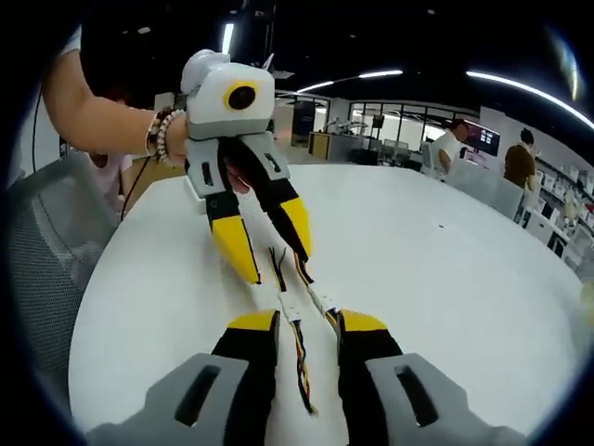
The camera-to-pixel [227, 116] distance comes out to 13.2 cm.
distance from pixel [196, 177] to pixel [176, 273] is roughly 11.3 cm
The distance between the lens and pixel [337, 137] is 441.9 cm.
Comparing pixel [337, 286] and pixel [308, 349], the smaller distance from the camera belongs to pixel [308, 349].
